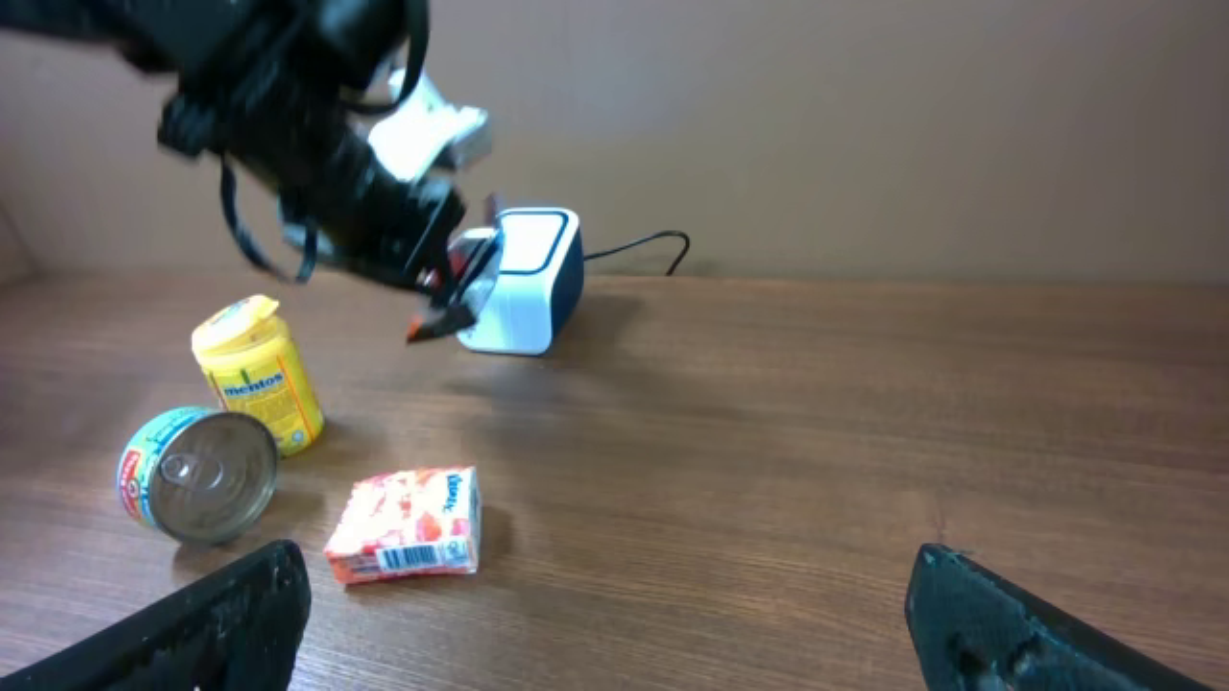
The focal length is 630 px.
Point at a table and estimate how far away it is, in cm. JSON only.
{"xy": [865, 442], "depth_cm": 38.2}
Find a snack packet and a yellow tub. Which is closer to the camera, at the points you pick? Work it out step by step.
Snack packet: pixel (406, 523), depth ≈ 31.3 cm
Yellow tub: pixel (256, 375), depth ≈ 38.5 cm
Compare the depths: 31.3 < 38.5
Closer: snack packet
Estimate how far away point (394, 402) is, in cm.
47.4
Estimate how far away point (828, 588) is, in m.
0.292
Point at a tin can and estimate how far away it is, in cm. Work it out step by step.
Location: (198, 471)
Edge pixels: (189, 541), (206, 408)
Apparent span = sqrt((206 - 189)^2 + (541 - 408)^2) = 134 px
Physical span ≈ 7.3 cm
Distance from the camera = focal length * physical span / apparent span = 630 * 7.3 / 134 = 34.3 cm
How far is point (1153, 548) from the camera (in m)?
0.294
